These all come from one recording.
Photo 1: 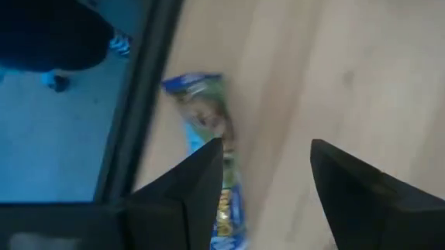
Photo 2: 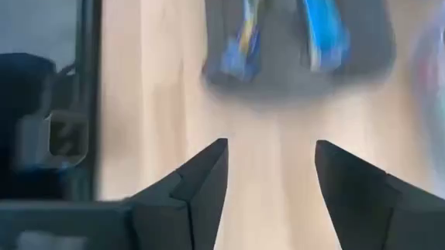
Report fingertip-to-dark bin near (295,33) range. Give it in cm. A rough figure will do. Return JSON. {"result_cm": 18}
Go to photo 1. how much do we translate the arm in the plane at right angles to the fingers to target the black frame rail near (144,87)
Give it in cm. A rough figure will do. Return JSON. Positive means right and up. {"right_cm": -8, "up_cm": 1}
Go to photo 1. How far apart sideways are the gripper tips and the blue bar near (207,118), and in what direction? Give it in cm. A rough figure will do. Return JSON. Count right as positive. {"right_cm": -4}
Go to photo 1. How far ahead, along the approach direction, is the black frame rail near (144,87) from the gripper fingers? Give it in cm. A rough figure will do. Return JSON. {"result_cm": 7}
